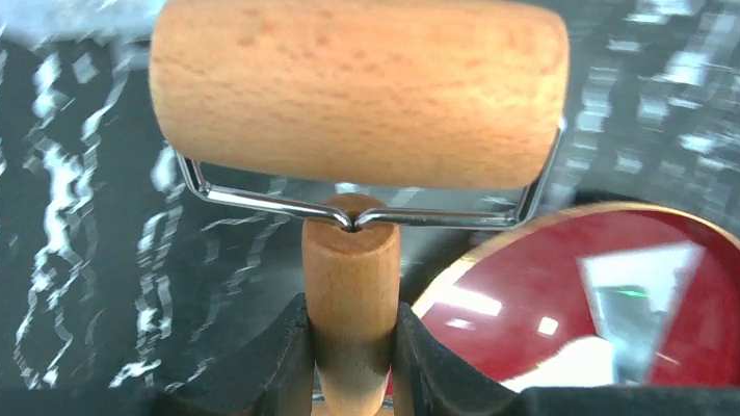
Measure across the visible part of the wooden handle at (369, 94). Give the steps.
True size ≈ 7.1 cm
Edge pixels: (152, 94), (563, 94)
Apparent size = 563 - 152 = 411 px
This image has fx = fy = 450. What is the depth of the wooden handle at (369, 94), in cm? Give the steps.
Distance from the camera = focal length · true size / apparent size = 450 · 7.1 / 411 = 7.8 cm
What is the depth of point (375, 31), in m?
0.073
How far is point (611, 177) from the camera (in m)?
0.288
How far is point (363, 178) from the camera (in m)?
0.086
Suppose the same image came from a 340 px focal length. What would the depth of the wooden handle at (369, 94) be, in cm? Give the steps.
Distance from the camera = focal length · true size / apparent size = 340 · 7.1 / 411 = 5.9 cm
